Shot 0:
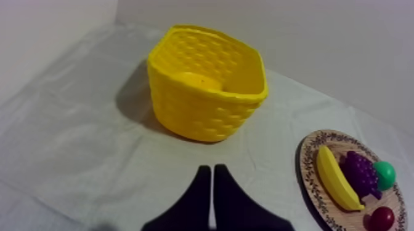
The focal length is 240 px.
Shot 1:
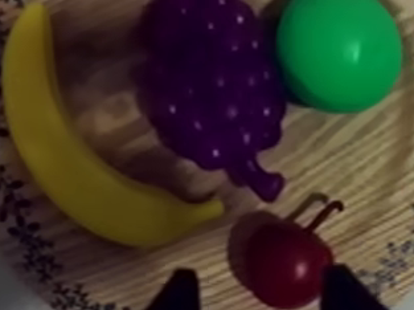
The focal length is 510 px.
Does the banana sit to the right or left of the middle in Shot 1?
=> left
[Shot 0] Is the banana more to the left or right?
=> right
